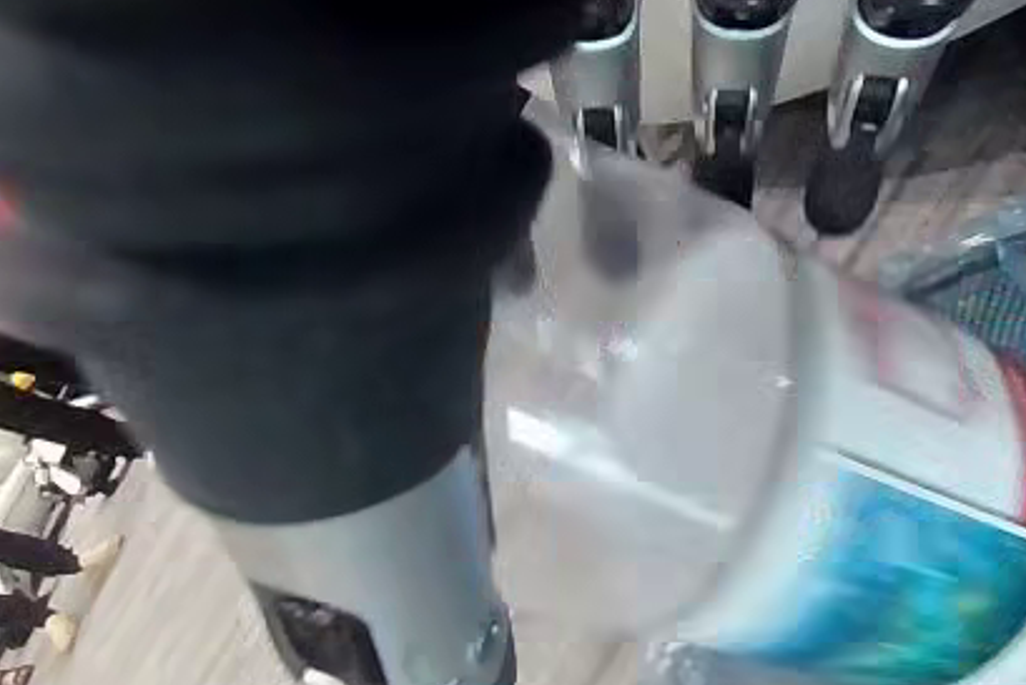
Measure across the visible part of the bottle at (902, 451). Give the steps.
Physical size ≈ 5.0 cm
Opposite edges: (803, 670), (958, 329)
Size in pixels = √((958 - 803)² + (670 - 329)²) = 375 px
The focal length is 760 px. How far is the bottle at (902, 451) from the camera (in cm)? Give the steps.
Distance from the camera = focal length × physical size / size in pixels = 760 × 5.0 / 375 = 10.1 cm
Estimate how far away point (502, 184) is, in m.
0.06
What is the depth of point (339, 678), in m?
0.07
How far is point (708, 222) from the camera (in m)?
0.09
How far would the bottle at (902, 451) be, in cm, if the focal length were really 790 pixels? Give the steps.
Distance from the camera = focal length × physical size / size in pixels = 790 × 5.0 / 375 = 10.5 cm
